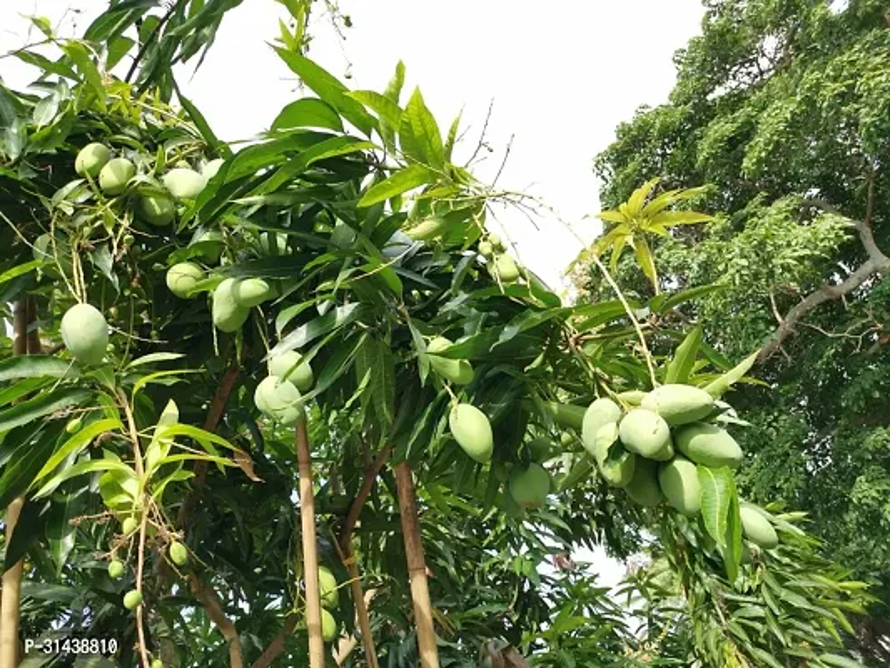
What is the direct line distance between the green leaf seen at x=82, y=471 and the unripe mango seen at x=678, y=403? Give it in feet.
2.9
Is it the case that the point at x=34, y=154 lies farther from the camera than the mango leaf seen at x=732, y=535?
Yes
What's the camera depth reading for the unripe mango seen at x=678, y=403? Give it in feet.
5.8
